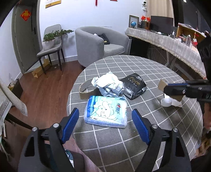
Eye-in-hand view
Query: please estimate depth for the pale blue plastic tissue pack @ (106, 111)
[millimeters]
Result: Roughly 131 millimeters.
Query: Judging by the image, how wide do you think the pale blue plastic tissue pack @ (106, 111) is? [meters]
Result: Roughly 0.07 meters.
